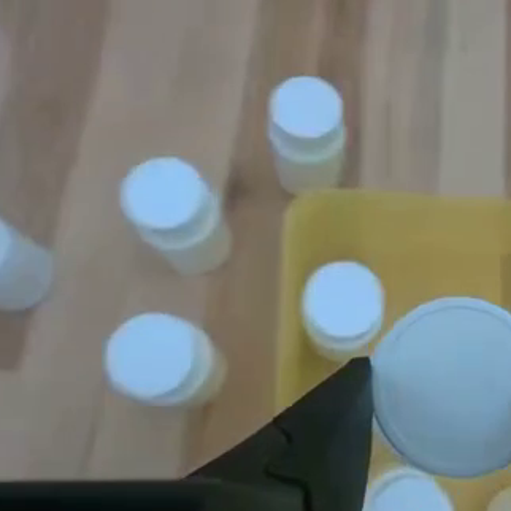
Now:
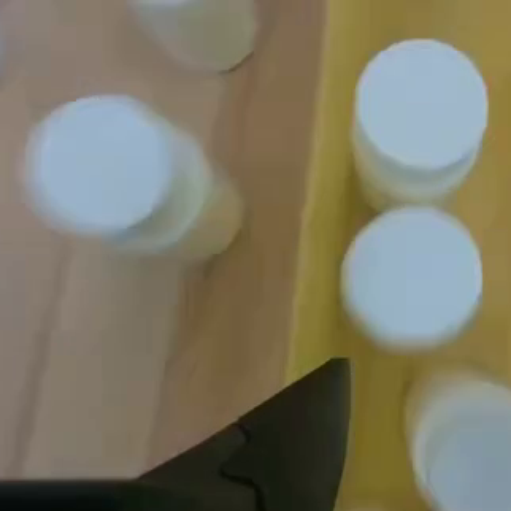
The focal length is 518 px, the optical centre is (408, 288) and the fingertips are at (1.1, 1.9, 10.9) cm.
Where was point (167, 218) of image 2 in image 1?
[189, 382]
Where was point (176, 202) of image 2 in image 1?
[194, 372]
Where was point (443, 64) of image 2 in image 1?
[356, 277]
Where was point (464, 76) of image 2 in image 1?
[368, 284]
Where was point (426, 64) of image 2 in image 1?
[345, 278]
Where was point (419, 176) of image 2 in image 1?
[349, 340]
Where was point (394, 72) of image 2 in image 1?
[328, 284]
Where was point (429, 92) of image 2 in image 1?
[349, 294]
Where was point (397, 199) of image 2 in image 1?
[338, 354]
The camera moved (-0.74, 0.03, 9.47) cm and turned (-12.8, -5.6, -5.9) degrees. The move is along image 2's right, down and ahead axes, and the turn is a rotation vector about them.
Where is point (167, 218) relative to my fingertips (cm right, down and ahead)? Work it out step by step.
Same point in image 1: (189, 382)
Lens distortion: small
Corrected for the turn = (189, 382) rotated by (12.8, 5.6, 5.9) degrees = (246, 245)
Parallax in x = 246 - 167 = 79 px
Pixels from centre = 246 - 408 = -162 px
Depth = (focal length × move right - pixels from centre × move ahead) / parallax = (518 × (-0.74) - (-162) × 9.47) / 79 = (-383.32 - (-1534.14)) / 79 = 1150.82 / 79 = 14.6 cm
Right of the camera = (x - centre x) × depth / focal length = (167 - 408) × 14.6 / 518 = -6.8 cm
Down from the camera = (y - centre y) × depth / focal length = (218 - 288) × 14.6 / 518 = -2.0 cm
Offset = (right, down, depth) - fingertips = (-6.8, -2.0, 14.6) - (1.1, 1.9, 10.9) = (-7.9, -3.9, 3.7) cm
If I closed now, would that point be between the fingertips? no
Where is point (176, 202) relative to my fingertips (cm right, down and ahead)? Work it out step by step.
Same point in image 1: (194, 372)
Lens distortion: small
Corrected for the turn = (194, 372) rotated by (12.8, 5.6, 5.9) degrees = (251, 236)
Parallax in x = 251 - 176 = 75 px
Pixels from centre = 251 - 408 = -157 px
Depth = (focal length × move right - pixels from centre × move ahead) / parallax = (518 × (-0.74) - (-157) × 9.47) / 75 = (-383.32 - (-1486.79)) / 75 = 1103.47 / 75 = 14.7 cm
Right of the camera = (x - centre x) × depth / focal length = (176 - 408) × 14.7 / 518 = -6.6 cm
Down from the camera = (y - centre y) × depth / focal length = (202 - 288) × 14.7 / 518 = -2.4 cm
Offset = (right, down, depth) - fingertips = (-6.6, -2.4, 14.7) - (1.1, 1.9, 10.9) = (-7.7, -4.3, 3.8) cm
If I closed now, would that point be between the fingertips? no
